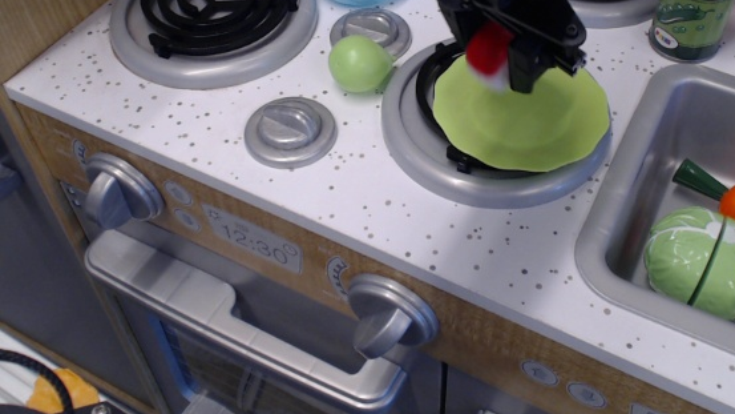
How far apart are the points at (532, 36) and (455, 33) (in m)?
0.066
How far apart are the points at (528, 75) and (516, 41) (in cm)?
1.9
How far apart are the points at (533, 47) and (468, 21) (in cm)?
6.5
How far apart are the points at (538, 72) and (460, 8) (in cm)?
5.6
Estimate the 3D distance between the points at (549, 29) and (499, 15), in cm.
3.8
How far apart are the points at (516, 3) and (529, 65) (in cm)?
3.1
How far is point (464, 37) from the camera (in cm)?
43.5
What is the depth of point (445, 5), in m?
0.406
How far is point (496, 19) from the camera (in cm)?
39.4
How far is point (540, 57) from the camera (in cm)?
37.5
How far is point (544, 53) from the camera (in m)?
0.376
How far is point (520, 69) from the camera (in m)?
0.390
